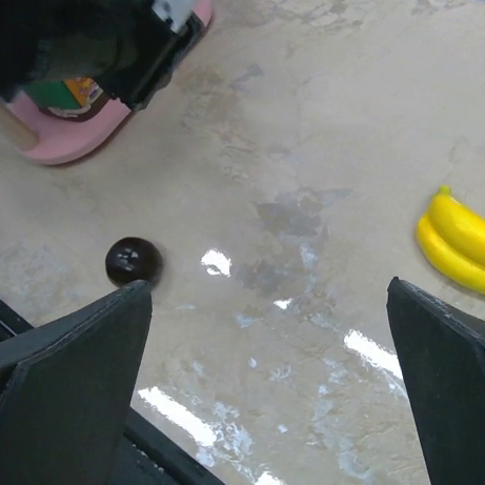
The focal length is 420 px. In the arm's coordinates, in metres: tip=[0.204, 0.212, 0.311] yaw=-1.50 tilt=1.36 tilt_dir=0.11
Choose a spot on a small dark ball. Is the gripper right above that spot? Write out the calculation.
Small dark ball: at (133, 259)
Where the gripper would land: (325, 392)
Offset right in the picture ≈ -0.196 m
Offset up in the picture ≈ 0.135 m
Picture right, in the arm's axes = (cos(yaw), sin(yaw)) = (cos(-1.50), sin(-1.50)) = (0.071, -0.997)
Picture up, in the arm's axes = (-sin(yaw), cos(yaw)) = (0.997, 0.071)
Move = offset right * picture right + offset up * picture up = -0.196 * (0.071, -0.997) + 0.135 * (0.997, 0.071) = (0.121, 0.205) m
Goal = tip + move = (0.204, 0.212) + (0.121, 0.205) = (0.325, 0.417) m
Length of the move = sqrt(0.121^2 + 0.205^2) = 0.238 m
Lined up (within 0.02 m)? 0.238 >= 0.02, so no
